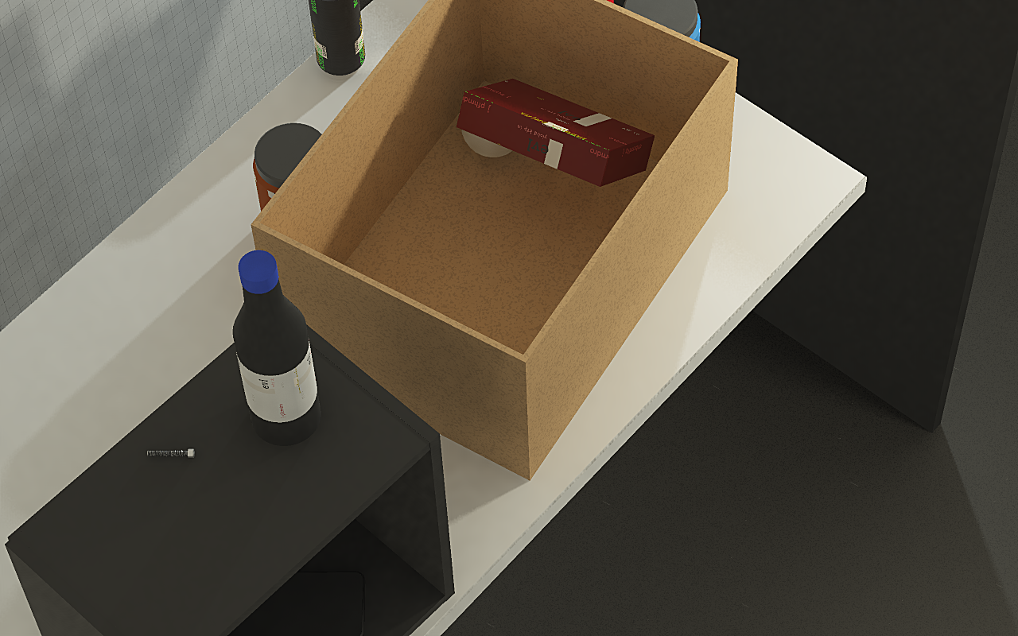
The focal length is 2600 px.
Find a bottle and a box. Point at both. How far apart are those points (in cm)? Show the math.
Bottle: pixel (274, 356), depth ~ 209.3 cm
Box: pixel (555, 131), depth ~ 255.4 cm
Offset in the image plane ~ 31.7 cm
Depth offset = 255.4 - 209.3 = 46.1 cm
Straight-line distance = sqrt(offset in the image plane**2 + depth offset**2) = sqrt(31.7**2 + 46.1**2) = 55.9 cm
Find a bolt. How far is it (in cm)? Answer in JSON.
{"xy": [172, 453], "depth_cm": 220.4}
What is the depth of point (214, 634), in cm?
211.8
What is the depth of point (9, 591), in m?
2.48
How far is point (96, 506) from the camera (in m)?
2.19
